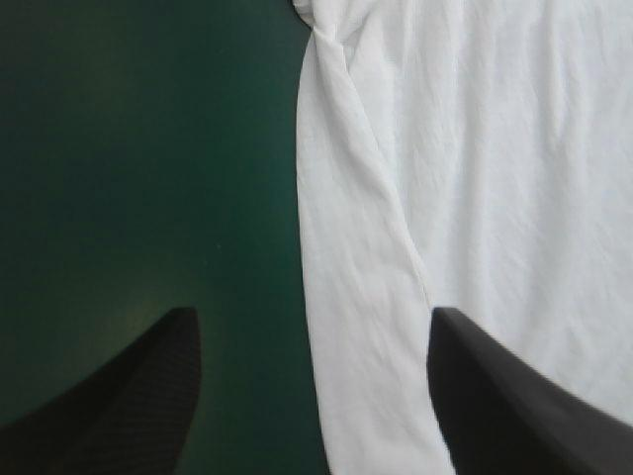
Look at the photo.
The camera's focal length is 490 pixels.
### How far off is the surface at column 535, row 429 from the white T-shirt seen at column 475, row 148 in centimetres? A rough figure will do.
~27cm.

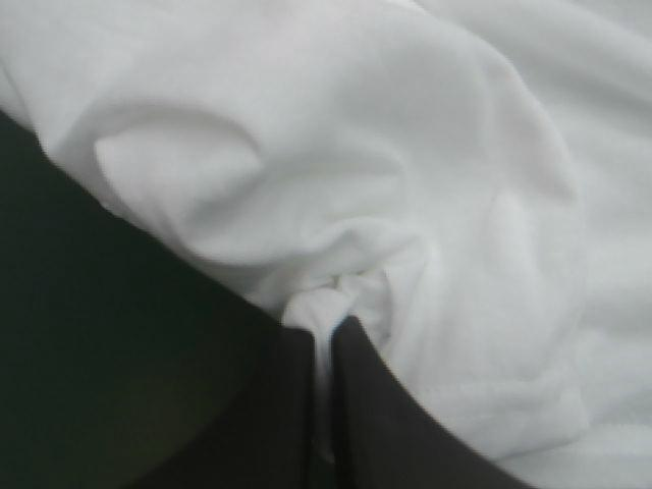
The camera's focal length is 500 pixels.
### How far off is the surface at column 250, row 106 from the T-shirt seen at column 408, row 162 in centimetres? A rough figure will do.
~5cm.

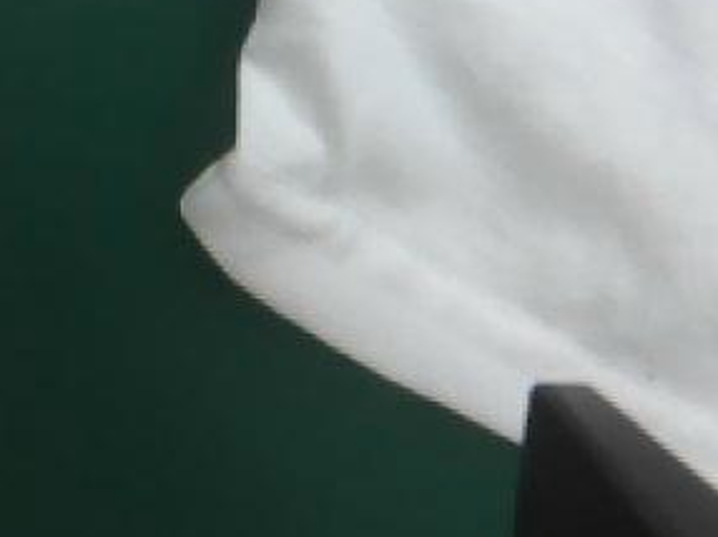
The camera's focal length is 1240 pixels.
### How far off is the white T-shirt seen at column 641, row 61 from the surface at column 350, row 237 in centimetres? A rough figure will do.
~5cm.

